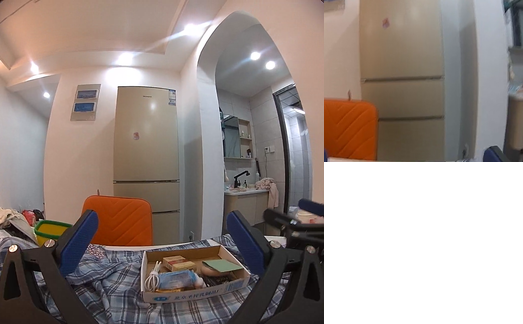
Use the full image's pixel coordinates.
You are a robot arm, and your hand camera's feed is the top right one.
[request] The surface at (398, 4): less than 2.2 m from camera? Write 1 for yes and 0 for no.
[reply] 1
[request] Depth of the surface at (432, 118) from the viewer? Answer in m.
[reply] Its depth is about 1.156 m.
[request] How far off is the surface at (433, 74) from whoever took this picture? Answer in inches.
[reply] Roughly 45.2 in from the viewpoint.
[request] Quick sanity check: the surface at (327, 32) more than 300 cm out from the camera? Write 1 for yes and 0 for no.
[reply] 0
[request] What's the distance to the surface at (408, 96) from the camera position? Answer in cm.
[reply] Close to 114.1 cm.
